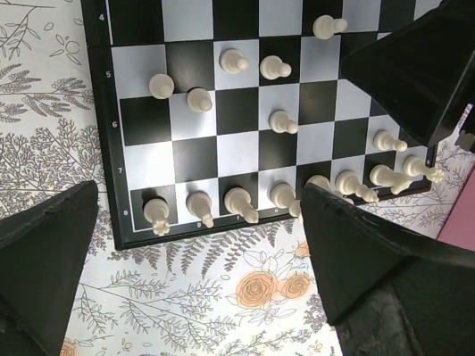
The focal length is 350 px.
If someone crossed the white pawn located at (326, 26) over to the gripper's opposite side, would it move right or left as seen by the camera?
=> Left.
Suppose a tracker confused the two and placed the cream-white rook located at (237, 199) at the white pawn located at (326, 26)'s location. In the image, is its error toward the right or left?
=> Right.
